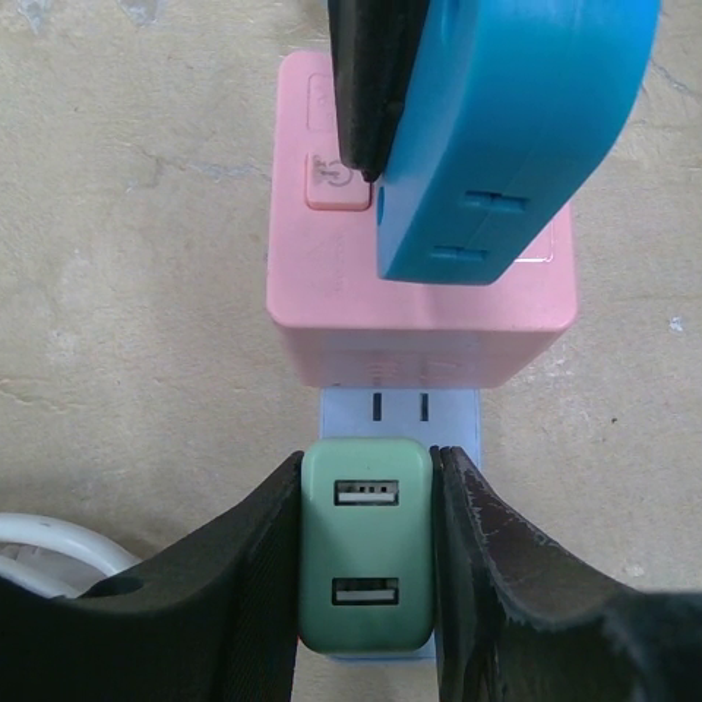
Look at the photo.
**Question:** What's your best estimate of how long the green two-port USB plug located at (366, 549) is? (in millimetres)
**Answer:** 39 mm

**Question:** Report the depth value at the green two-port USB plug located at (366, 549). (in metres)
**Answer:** 0.118 m

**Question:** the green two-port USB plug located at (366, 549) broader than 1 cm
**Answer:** yes

